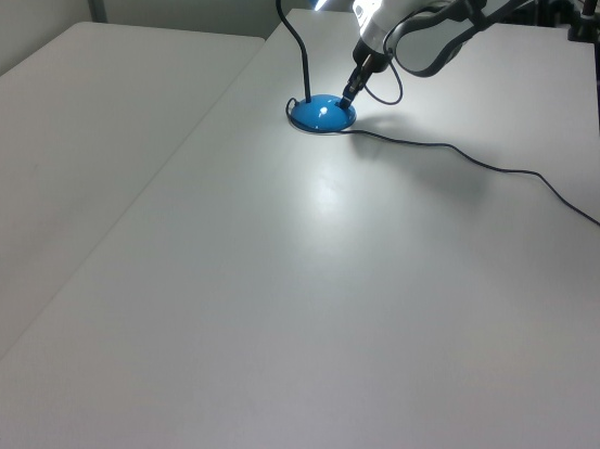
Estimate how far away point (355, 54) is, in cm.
126.7
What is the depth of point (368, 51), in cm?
123.6
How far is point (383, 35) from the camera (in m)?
1.189
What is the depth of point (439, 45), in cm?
104.8
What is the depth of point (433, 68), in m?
1.080
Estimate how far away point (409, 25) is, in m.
1.074
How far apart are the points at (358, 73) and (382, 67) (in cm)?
4.6
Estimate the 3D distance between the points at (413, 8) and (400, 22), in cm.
3.7
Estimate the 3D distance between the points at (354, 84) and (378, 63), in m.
0.063
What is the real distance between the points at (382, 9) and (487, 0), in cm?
22.5
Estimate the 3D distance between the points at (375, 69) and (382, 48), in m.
0.060
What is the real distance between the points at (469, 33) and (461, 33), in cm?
1.1
